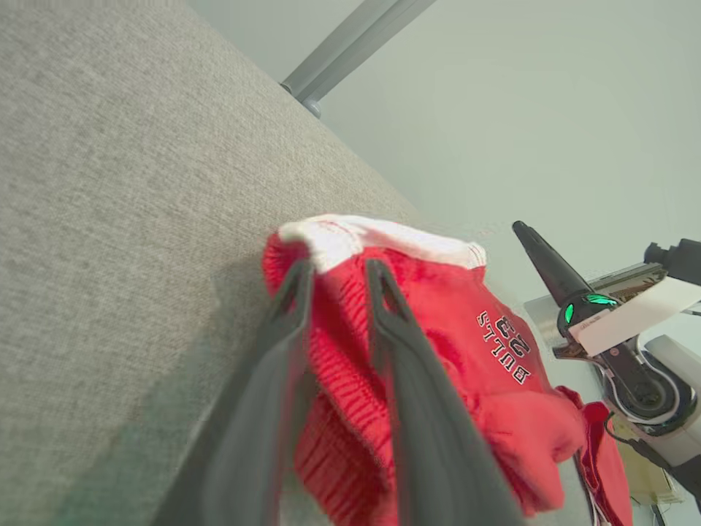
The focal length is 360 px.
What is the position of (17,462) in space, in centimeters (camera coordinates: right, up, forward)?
(-6.8, -4.1, 6.6)

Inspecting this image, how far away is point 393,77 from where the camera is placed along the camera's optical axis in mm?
547

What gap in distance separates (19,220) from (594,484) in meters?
0.512

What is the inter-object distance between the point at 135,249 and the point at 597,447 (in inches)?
19.27

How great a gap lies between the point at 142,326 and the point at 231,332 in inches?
1.14

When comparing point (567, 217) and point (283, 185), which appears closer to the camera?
point (283, 185)

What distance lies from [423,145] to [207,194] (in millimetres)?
583

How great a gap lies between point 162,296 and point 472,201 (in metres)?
0.755

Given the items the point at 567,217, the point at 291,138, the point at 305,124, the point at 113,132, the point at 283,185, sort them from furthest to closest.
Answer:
the point at 567,217 → the point at 305,124 → the point at 291,138 → the point at 283,185 → the point at 113,132

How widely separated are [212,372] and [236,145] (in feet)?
0.340

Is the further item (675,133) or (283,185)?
(675,133)

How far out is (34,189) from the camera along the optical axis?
0.087 meters

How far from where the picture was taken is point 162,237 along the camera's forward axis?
0.365ft

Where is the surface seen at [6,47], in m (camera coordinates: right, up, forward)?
(-0.104, 0.065, 0.094)

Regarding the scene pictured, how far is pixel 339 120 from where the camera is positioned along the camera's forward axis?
0.604m

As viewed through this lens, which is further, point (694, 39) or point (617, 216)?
point (617, 216)

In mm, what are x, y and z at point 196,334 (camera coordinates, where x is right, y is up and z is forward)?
(-48, -22, 108)

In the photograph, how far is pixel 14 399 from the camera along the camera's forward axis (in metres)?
0.070

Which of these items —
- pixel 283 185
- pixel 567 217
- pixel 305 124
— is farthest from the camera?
pixel 567 217

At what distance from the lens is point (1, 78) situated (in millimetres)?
89

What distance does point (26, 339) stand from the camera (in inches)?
2.94

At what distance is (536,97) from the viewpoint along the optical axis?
1.920 feet

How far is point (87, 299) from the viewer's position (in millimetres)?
88
